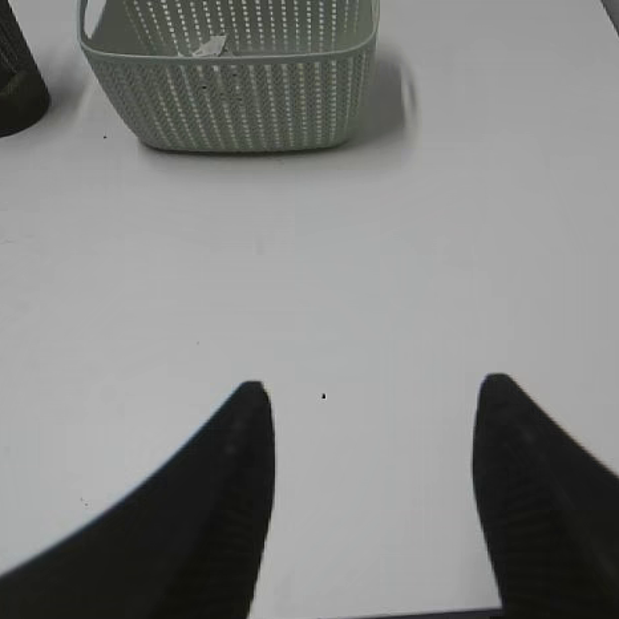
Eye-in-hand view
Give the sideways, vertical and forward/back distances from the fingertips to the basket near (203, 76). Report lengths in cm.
left 10.7 cm, up 2.6 cm and forward 35.5 cm
